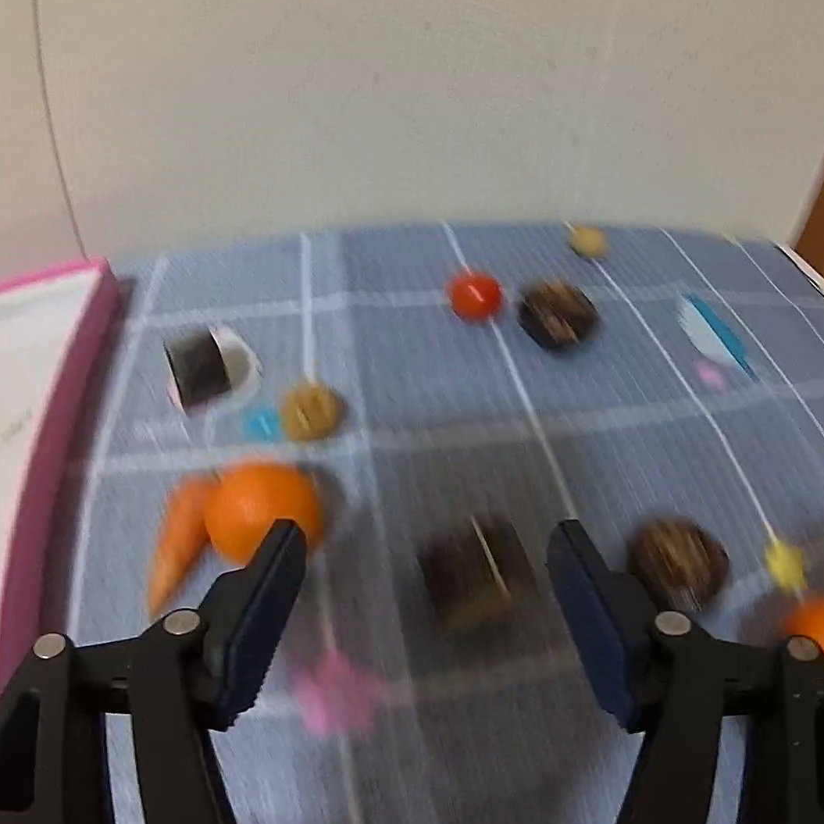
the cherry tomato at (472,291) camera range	26 cm.
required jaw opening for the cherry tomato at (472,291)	3 cm.
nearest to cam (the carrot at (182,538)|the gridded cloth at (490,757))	The gridded cloth.
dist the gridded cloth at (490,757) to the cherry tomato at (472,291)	22 cm.
